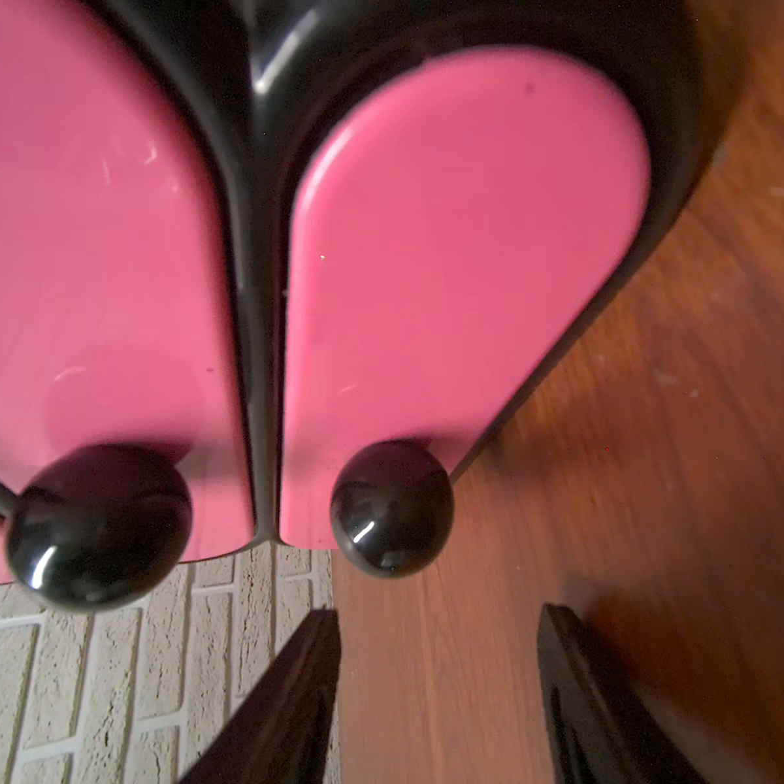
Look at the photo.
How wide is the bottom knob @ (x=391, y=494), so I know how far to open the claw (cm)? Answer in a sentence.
From the image, the width of the bottom knob @ (x=391, y=494) is estimated at 3 centimetres.
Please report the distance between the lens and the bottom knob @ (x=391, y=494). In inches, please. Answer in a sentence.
From where the picture was taken, the bottom knob @ (x=391, y=494) is about 4 inches away.
